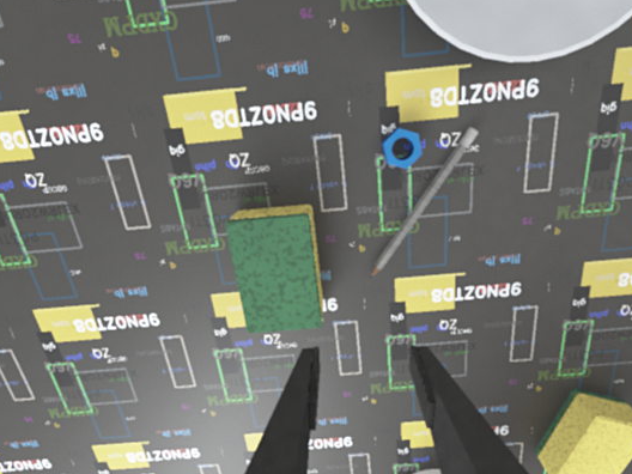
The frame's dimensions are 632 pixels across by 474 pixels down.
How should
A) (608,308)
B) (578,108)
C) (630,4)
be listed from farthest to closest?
1. (608,308)
2. (578,108)
3. (630,4)

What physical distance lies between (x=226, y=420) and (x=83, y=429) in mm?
149

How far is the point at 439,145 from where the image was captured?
0.28 m

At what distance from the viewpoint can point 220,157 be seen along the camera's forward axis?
0.958 feet

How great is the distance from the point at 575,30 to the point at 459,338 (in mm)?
247

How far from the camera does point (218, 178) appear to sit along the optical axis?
297mm

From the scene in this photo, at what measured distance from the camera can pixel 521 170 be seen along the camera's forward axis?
0.28 meters

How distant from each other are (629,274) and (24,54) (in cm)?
50.2

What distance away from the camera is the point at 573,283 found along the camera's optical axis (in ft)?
1.01

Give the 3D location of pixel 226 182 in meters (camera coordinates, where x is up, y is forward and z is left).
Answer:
(0.043, 0.298, 0.070)

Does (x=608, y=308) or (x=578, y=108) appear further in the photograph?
(x=608, y=308)

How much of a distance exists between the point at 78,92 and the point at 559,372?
47.2 centimetres

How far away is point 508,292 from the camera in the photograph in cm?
31.3

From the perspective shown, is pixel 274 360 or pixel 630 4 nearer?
pixel 630 4

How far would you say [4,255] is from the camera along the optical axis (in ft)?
1.08

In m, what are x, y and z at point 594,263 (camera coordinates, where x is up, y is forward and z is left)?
(-0.023, 0.300, -0.238)

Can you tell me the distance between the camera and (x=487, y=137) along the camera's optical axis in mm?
275
